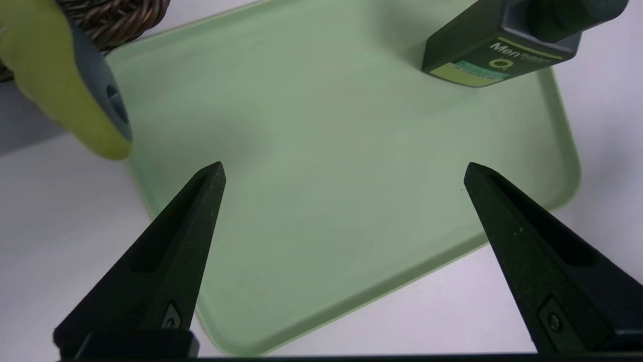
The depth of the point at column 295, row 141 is 11 inches.
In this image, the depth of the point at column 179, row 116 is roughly 10 inches.
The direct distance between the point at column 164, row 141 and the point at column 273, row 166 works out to 3 inches.
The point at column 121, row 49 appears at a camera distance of 9 inches.
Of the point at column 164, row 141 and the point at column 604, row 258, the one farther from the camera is the point at column 164, row 141.
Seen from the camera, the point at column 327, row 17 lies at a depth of 11 inches.
